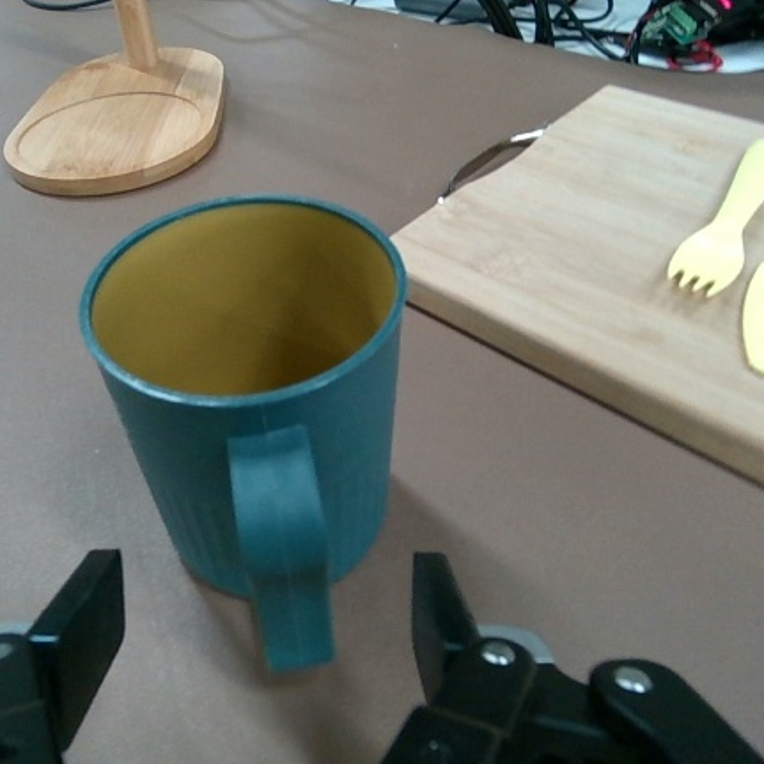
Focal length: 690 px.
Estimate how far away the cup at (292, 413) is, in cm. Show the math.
Actual size ≈ 11.8 cm
Edges: (202, 204), (356, 562)
Apparent size = √((356 - 202)² + (562 - 204)²) = 390 px
Distance from the camera = focal length · actual size / apparent size = 690 · 11.8 / 390 = 20.9 cm
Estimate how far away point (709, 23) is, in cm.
51.5
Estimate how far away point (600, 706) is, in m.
0.100
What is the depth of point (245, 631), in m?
0.206
